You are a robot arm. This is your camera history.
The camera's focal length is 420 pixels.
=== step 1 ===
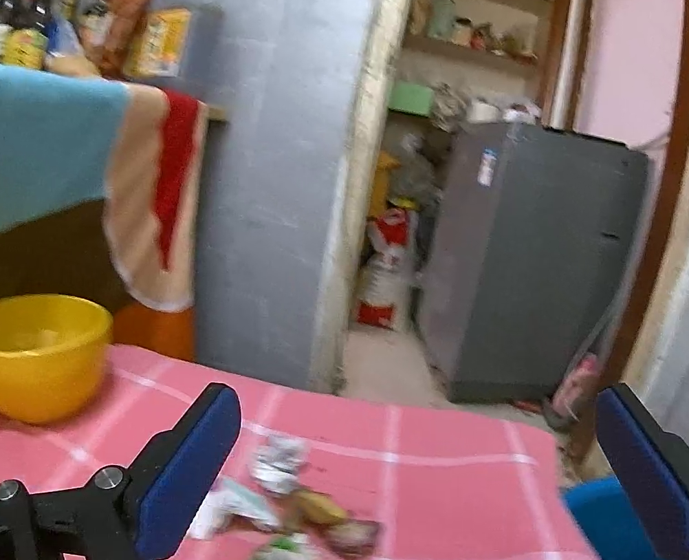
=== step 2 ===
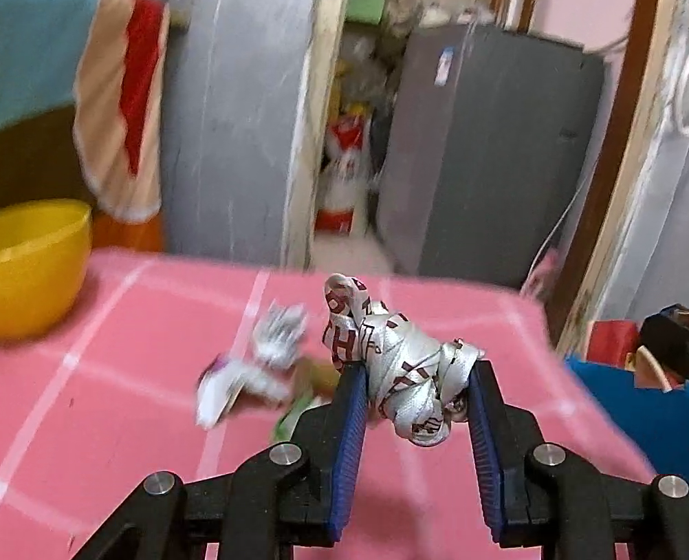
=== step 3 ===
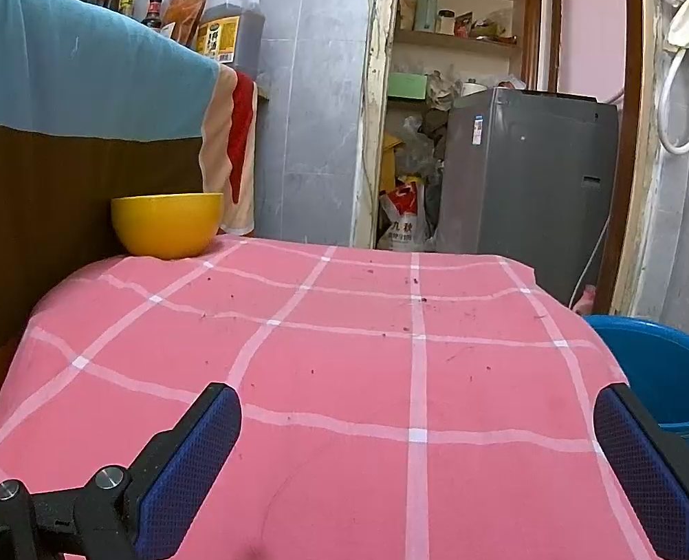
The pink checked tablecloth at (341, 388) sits 229 mm from the camera.
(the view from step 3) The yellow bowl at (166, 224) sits 398 mm from the camera.
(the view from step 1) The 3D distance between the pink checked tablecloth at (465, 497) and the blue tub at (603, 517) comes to 252 mm.
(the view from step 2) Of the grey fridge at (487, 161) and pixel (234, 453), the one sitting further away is the grey fridge at (487, 161).
